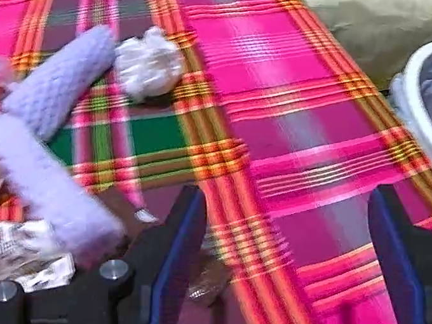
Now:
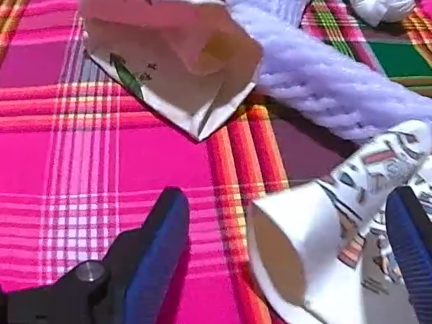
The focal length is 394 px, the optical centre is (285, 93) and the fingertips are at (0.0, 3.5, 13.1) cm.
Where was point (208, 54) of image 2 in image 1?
out of view
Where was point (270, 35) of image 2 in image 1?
out of view
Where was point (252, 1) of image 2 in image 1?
[5, 110]
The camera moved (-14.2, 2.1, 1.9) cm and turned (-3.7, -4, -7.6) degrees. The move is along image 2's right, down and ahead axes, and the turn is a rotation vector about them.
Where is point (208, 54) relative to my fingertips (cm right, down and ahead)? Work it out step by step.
Match in image 1: out of view, so can't triangulate
Estimated depth: about 15.8 cm
Right of the camera = (x - centre x) * depth / focal length = (208 - 285) * 15.8 / 394 = -3.1 cm
Down from the camera = (y - centre y) * depth / focal length = (54 - 93) * 15.8 / 394 = -1.6 cm
From the fingertips = (right, down, depth) - fingertips = (-3.1, -1.6, 15.8) - (0.0, 3.5, 13.1) = (-3.1, -5.1, 2.7) cm
Would the fingertips close on that exact spot? no
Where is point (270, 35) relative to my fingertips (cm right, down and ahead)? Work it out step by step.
Match in image 1: out of view, so can't triangulate
Estimated depth: about 17.7 cm
Right of the camera = (x - centre x) * depth / focal length = (270 - 285) * 17.7 / 394 = -0.7 cm
Down from the camera = (y - centre y) * depth / focal length = (35 - 93) * 17.7 / 394 = -2.6 cm
From the fingertips = (right, down, depth) - fingertips = (-0.7, -2.6, 17.7) - (0.0, 3.5, 13.1) = (-0.7, -6.1, 4.6) cm
Would the fingertips close on that exact spot? no
